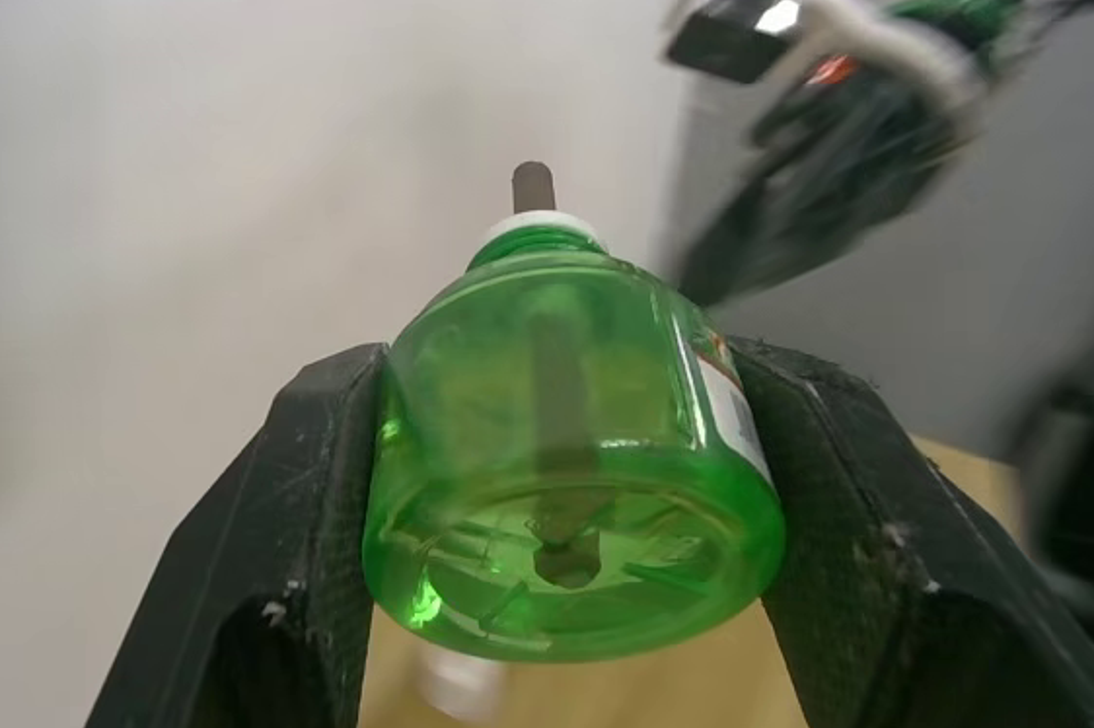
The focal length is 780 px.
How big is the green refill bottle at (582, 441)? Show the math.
Physical span ≈ 4.6 cm
Edges: (409, 627), (702, 314)
Apparent span = √((702 - 409)² + (627 - 314)²) = 429 px
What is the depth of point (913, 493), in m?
0.063
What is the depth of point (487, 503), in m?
0.073
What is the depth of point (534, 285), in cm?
8.4
